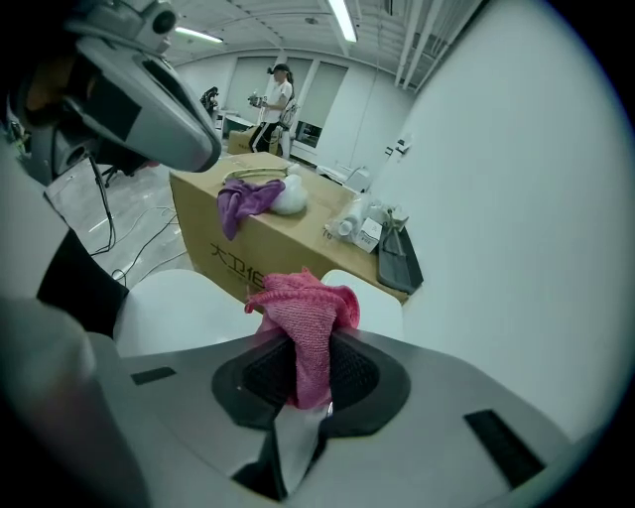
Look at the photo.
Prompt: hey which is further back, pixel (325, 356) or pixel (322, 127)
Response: Pixel (322, 127).

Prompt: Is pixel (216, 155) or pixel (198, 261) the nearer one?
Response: Pixel (216, 155).

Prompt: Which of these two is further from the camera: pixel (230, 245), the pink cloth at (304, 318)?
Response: Pixel (230, 245).

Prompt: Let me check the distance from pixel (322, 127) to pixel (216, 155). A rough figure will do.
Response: 408 cm.

